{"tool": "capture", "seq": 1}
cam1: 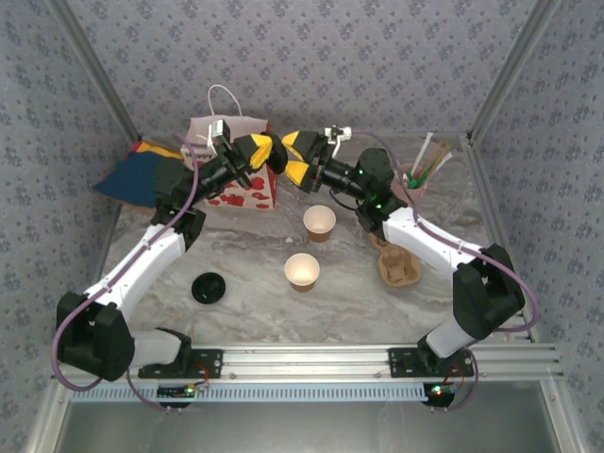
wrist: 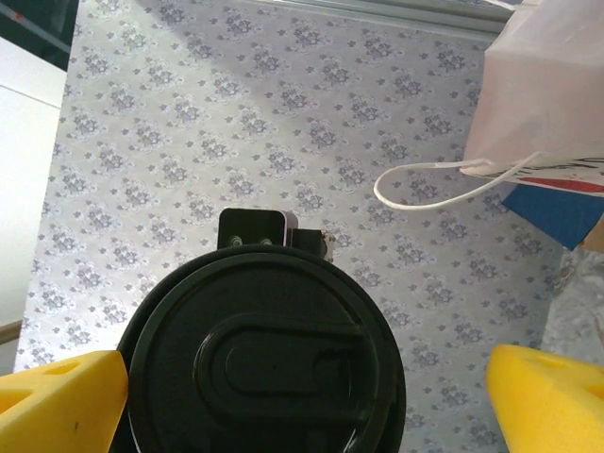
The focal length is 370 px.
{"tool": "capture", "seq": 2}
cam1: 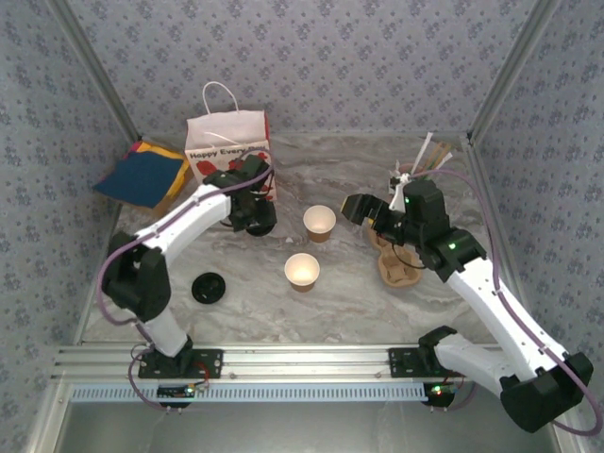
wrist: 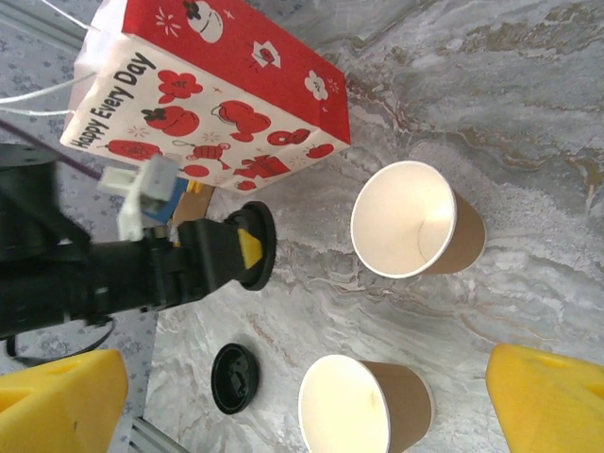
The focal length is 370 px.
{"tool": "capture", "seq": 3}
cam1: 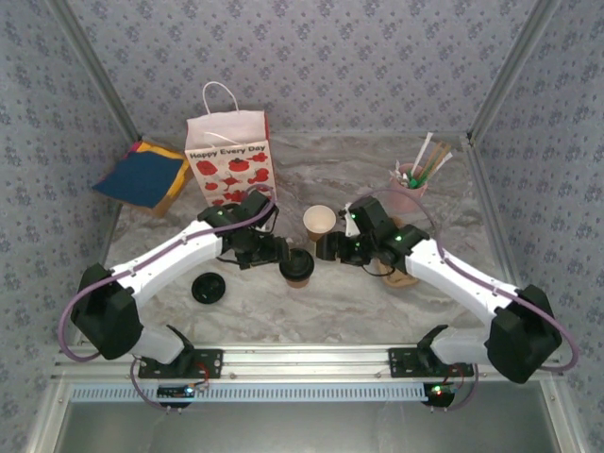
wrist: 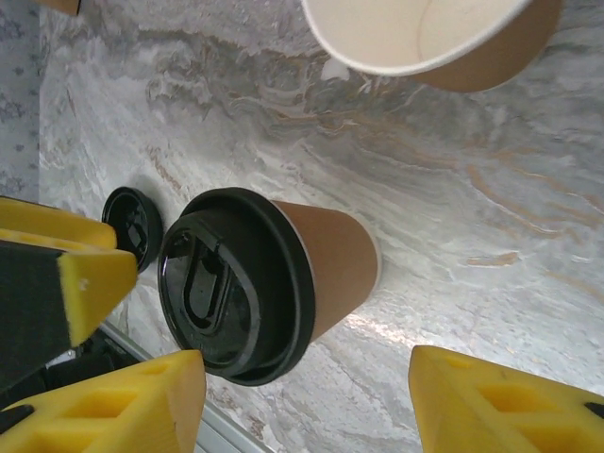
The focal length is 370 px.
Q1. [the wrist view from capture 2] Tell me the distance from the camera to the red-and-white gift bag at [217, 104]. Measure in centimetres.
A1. 36.1 centimeters

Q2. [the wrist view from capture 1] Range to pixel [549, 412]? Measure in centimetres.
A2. 7.2 centimeters

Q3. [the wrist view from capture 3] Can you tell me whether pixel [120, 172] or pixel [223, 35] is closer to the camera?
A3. pixel [223, 35]

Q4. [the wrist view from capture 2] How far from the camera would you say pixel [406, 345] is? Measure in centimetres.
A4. 34.5 centimeters

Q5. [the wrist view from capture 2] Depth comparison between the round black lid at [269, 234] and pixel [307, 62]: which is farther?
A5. pixel [307, 62]

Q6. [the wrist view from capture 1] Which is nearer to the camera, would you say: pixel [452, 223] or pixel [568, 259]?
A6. pixel [568, 259]

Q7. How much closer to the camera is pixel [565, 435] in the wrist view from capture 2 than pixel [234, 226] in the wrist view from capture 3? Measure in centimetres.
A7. 7.4 centimeters

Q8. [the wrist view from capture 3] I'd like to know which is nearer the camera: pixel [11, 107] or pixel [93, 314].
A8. pixel [93, 314]

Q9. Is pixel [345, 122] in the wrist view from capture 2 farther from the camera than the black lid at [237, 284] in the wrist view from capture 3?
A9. yes

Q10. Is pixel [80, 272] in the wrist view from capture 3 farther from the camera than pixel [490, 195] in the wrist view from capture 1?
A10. no

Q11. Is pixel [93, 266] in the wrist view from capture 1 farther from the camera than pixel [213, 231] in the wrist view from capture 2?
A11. yes

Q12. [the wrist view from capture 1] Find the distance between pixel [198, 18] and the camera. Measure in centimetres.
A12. 68.4 centimeters

